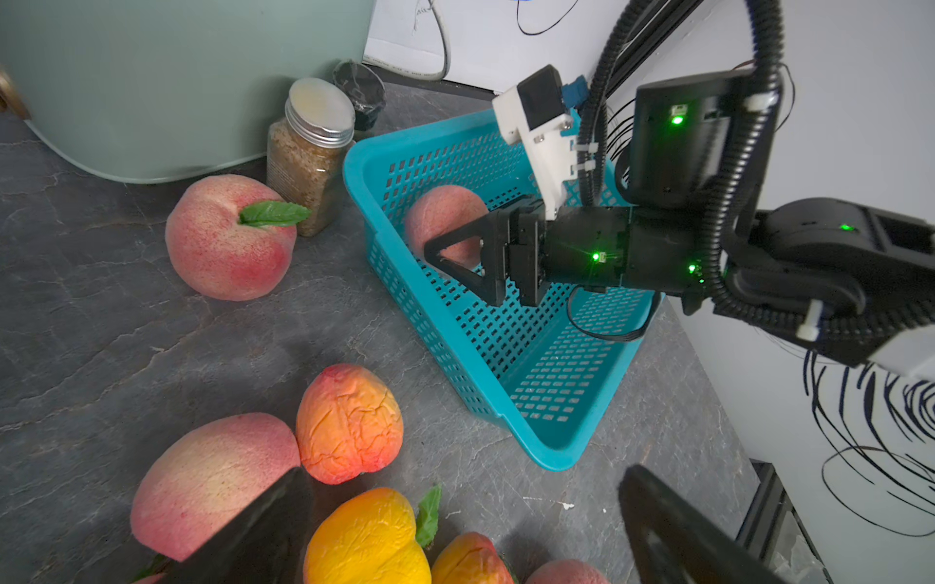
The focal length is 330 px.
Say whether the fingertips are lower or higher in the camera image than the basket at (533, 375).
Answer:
The fingertips are lower in the camera image.
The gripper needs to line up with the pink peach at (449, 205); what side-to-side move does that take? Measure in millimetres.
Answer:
About 13 mm left.
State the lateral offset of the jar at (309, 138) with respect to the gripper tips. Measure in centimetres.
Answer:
Looks like 10.1 cm left.
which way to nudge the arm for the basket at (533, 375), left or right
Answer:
Hmm, right.
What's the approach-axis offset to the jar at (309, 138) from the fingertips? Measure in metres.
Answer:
Roughly 0.171 m.
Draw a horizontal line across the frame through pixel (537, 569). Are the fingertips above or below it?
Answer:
In the frame, the fingertips are above pixel (537, 569).
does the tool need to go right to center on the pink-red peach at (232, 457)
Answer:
no
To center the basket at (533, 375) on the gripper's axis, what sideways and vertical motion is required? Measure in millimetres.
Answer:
The alignment correction needed for the basket at (533, 375) in the gripper frame is 73 mm right and 137 mm down.
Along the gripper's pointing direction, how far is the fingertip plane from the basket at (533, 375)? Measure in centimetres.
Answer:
Approx. 20.7 cm.
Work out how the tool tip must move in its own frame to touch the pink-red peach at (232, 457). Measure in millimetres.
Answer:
It's 119 mm left, 57 mm down and 52 mm forward in the gripper's frame.
